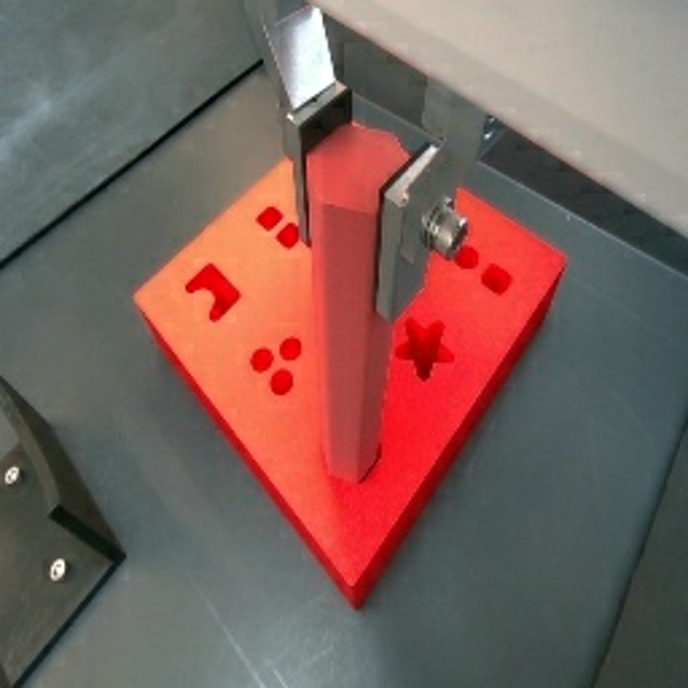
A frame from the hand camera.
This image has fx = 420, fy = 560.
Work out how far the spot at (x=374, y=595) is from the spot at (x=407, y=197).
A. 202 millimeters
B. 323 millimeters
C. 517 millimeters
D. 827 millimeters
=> A.
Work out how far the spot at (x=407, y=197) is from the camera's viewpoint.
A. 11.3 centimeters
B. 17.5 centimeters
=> A.
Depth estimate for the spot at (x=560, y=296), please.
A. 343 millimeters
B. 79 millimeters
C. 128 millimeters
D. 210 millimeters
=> A.
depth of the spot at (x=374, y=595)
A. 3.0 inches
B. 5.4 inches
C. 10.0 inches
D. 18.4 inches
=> C.
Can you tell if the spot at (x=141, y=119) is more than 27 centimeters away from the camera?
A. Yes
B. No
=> A.
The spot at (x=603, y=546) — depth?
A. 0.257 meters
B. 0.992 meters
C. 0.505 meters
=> A.
